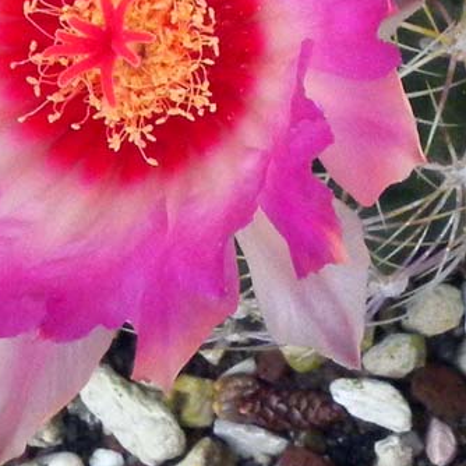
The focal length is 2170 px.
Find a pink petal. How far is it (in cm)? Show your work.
Pixel: (302, 190)
Edges: (304, 50), (307, 274)
Size in the image = sqrt((307 - 304)^2 + (274 - 50)^2) = 224 px
Real size: about 1.8 cm
Distance = focal length * real size / size in the image = 2170 * 1.8 / 224 = 17.4 cm
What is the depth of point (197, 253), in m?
0.184
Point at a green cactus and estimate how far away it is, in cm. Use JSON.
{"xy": [463, 7], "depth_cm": 20.6}
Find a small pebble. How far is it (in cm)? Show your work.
Pixel: (134, 416)
Edges: (91, 378), (180, 455)
Size in the image = sqrt((180 - 91)^2 + (455 - 378)^2) = 118 px
Real size: about 1.3 cm
Distance = focal length * real size / size in the image = 2170 * 1.3 / 118 = 23.9 cm
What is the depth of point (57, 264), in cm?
19.3
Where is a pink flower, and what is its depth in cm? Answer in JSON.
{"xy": [59, 50], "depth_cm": 20.1}
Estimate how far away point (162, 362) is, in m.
0.187
